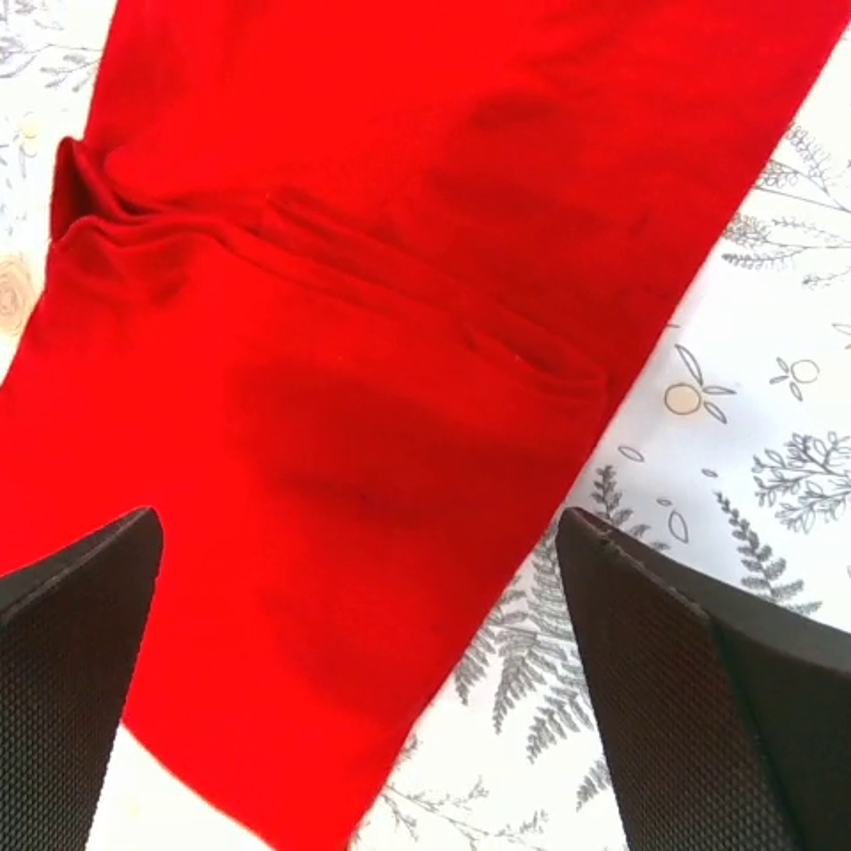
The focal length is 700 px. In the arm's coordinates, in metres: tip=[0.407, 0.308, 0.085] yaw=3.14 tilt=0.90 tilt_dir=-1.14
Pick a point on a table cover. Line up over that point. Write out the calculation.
Table cover: at (763, 456)
Going straight down, the gripper lands at: (450, 488)
Gap right in the picture: about 0.077 m
Gap up in the picture: about 0.011 m
Picture right, in the arm's axes = (cos(yaw), sin(yaw)) = (cos(3.14), sin(3.14)) = (-1.000, 0.002)
Picture up, in the arm's axes = (-sin(yaw), cos(yaw)) = (-0.002, -1.000)
Move = gap right * picture right + gap up * picture up = 0.077 * (-1.000, 0.002) + 0.011 * (-0.002, -1.000) = (-0.077, -0.011) m
Goal = tip + move = (0.407, 0.308) + (-0.077, -0.011) = (0.330, 0.297) m
Length of the move = sqrt((-0.077)^2 + (-0.011)^2) = 0.078 m
Lined up to begin with (within 0.02 m)? 0.078 >= 0.02, so no
